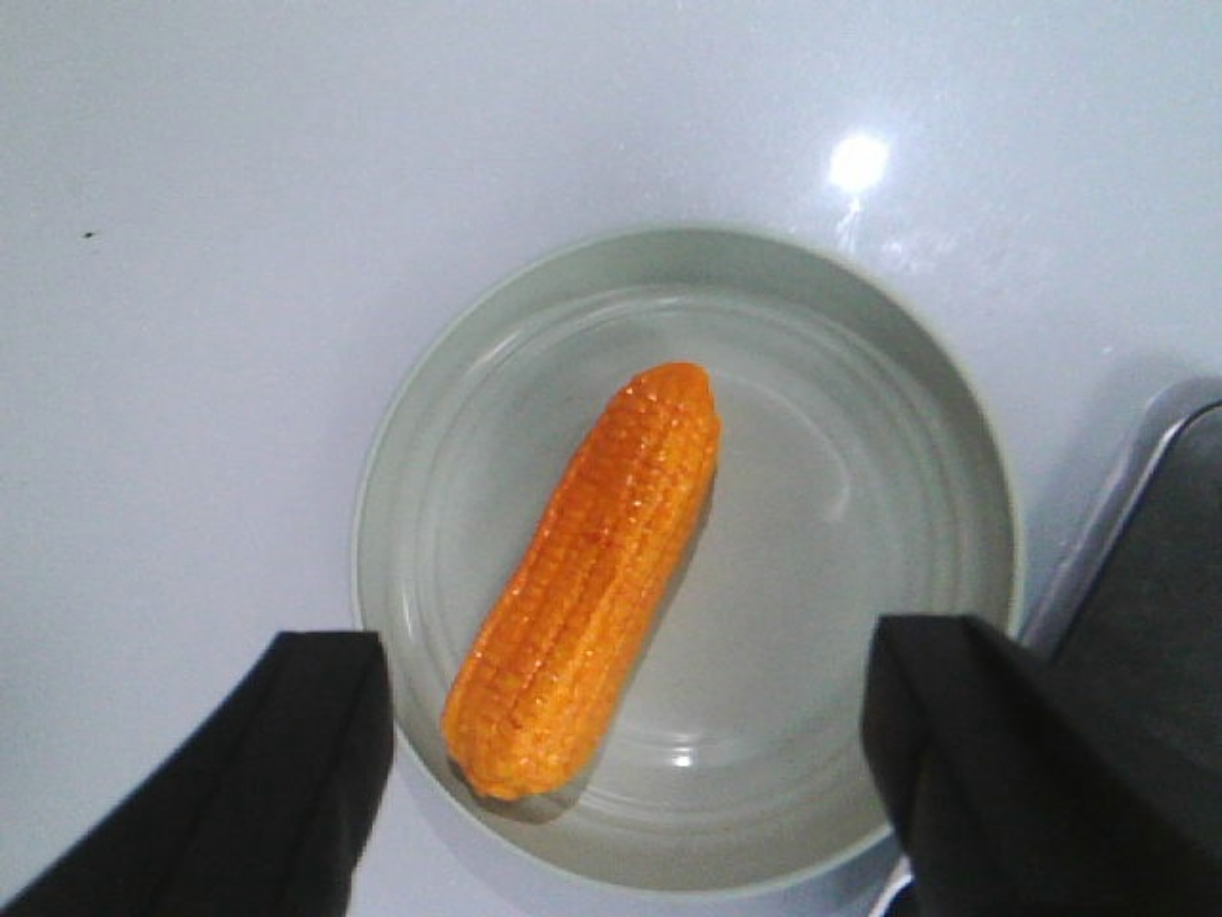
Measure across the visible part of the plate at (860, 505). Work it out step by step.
Real span ≈ 19.2 cm
Edge pixels: (505, 839), (848, 272)
Apparent span = sqrt((848 - 505)^2 + (839 - 272)^2) = 663 px
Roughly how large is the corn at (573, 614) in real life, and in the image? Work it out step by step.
Real span ≈ 13.4 cm
Edge pixels: (488, 795), (692, 365)
Apparent span = sqrt((692 - 488)^2 + (795 - 365)^2) = 476 px
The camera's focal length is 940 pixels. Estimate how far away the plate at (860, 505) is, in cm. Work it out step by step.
Depth = focal length * real span / apparent span = 940 * 19.2 / 663 = 27.2 cm
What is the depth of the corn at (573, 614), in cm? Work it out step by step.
Depth = focal length * real span / apparent span = 940 * 13.4 / 476 = 26.5 cm
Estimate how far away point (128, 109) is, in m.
0.376
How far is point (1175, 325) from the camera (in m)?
0.289
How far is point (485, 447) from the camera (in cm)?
31.1
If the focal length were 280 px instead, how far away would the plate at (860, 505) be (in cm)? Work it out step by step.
Depth = focal length * real span / apparent span = 280 * 19.2 / 663 = 8.1 cm
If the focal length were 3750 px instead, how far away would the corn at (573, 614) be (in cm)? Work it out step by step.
Depth = focal length * real span / apparent span = 3750 * 13.4 / 476 = 105.6 cm
